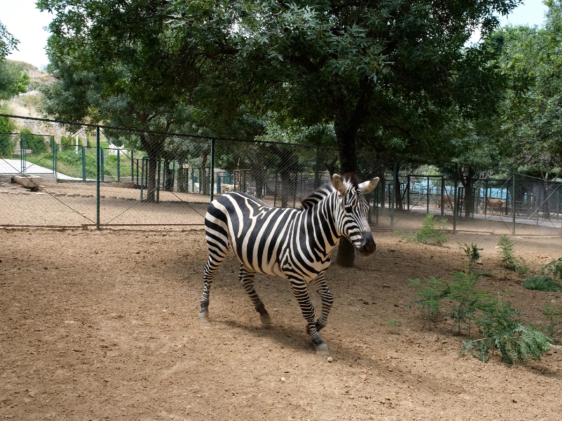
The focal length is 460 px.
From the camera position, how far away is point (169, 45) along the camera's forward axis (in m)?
9.65

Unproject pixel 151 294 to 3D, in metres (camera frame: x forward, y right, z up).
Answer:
(6.15, -1.73, -1.13)

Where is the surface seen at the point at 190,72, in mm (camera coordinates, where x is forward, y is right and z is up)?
(9688, -1902, 2903)

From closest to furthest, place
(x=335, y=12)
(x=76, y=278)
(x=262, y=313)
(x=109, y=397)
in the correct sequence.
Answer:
(x=109, y=397)
(x=262, y=313)
(x=76, y=278)
(x=335, y=12)

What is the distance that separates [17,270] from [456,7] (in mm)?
7920

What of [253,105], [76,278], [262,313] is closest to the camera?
[262,313]

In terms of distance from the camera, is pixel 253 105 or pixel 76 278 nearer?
pixel 76 278

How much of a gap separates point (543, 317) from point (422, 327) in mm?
2076

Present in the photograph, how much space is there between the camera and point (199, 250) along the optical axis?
30.1ft

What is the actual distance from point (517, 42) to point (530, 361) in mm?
19827

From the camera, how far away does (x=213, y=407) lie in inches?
136

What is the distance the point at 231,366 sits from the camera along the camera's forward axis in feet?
13.7

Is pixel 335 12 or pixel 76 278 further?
pixel 335 12

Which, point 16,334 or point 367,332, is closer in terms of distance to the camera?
point 16,334

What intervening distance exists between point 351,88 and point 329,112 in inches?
38.9

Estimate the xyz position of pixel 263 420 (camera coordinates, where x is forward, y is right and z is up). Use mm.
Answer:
(3357, -129, -1521)

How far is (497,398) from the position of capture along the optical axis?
13.2ft

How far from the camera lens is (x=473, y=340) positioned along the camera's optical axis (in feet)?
16.8

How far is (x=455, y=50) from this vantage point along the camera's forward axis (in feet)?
24.6

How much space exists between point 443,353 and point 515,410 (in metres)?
1.21

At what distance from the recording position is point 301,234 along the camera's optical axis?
4.81 meters

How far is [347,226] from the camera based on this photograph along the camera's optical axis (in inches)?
173

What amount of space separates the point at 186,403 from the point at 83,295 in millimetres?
2913
